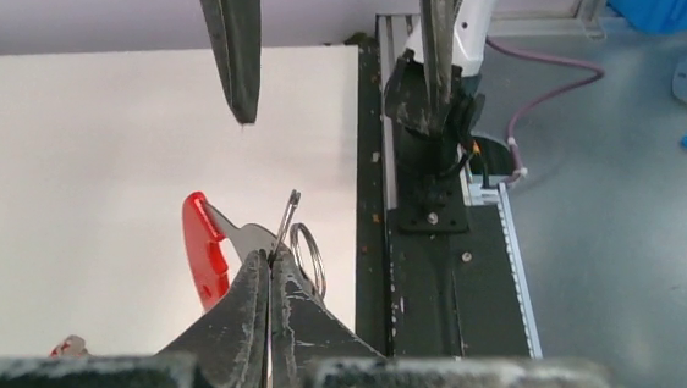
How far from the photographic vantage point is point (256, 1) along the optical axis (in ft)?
0.518

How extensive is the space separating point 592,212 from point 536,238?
71 mm

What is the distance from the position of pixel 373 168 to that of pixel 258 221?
152 millimetres

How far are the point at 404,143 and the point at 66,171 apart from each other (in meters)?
0.420

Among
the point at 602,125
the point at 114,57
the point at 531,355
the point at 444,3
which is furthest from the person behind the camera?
the point at 114,57

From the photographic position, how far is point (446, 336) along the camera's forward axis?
0.493 m

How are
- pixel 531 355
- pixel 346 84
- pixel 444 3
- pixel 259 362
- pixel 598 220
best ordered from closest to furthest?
pixel 259 362, pixel 444 3, pixel 531 355, pixel 598 220, pixel 346 84

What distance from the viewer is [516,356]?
478mm

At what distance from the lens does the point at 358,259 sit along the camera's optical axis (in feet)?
1.827

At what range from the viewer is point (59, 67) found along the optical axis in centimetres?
76.7

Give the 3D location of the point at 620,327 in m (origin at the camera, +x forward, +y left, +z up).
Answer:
(0.501, -0.244, -0.120)

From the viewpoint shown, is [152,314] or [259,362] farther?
[152,314]

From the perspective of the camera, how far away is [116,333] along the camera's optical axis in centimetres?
49.2

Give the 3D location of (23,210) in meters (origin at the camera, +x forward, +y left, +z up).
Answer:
(0.589, 0.386, -0.020)

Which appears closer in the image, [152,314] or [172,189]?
[152,314]

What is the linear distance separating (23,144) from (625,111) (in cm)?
77.1

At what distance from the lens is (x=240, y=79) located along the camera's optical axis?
139mm

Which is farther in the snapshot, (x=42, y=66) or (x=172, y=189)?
(x=42, y=66)

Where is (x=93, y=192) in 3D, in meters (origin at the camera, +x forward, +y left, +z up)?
(0.608, 0.306, 0.002)

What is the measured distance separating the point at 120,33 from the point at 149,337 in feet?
1.845

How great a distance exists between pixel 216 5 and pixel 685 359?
1.673ft

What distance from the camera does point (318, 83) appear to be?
2.415 ft

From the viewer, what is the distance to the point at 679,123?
2.195 ft
